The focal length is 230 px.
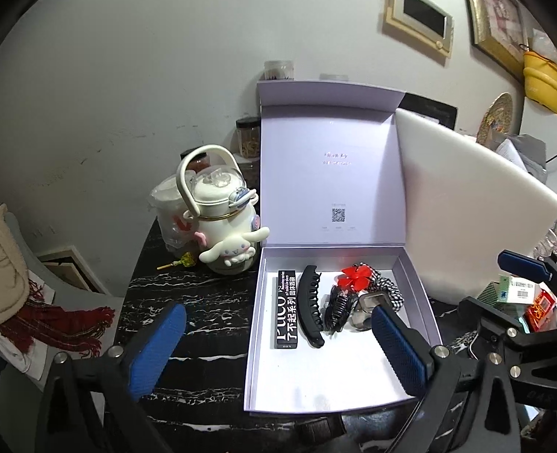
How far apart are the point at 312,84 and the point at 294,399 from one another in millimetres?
407

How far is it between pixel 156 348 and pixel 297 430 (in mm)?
215

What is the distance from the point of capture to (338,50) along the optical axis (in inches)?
14.74

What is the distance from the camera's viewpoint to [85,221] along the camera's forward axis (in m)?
0.523

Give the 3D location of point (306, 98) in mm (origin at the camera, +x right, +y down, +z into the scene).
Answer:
(42, -197, 305)

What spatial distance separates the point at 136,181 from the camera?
19.38 inches

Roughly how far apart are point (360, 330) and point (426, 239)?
0.164 meters

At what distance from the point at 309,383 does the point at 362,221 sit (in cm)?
23.1

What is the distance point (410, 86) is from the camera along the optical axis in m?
0.426

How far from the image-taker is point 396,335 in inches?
3.05

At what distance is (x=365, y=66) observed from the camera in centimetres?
39.9

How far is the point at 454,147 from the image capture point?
0.199 m

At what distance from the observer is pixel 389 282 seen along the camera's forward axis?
0.944 feet

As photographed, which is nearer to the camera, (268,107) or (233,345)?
(233,345)

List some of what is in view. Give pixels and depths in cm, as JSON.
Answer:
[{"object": "red flower clip", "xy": [356, 278], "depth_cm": 30.0}, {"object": "long black hair clip", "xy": [310, 308], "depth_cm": 28.2}, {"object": "checkered scrunchie", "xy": [387, 287], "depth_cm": 27.8}, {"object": "white cartoon-dog kettle", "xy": [222, 217], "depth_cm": 28.0}, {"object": "lilac gift box", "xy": [332, 375], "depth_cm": 22.2}, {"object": "black lettered carton", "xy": [286, 308], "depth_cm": 28.0}]

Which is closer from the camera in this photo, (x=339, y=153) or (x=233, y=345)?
(x=233, y=345)

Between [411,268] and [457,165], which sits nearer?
[457,165]

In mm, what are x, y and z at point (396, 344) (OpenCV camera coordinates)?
(50, 49, 75)
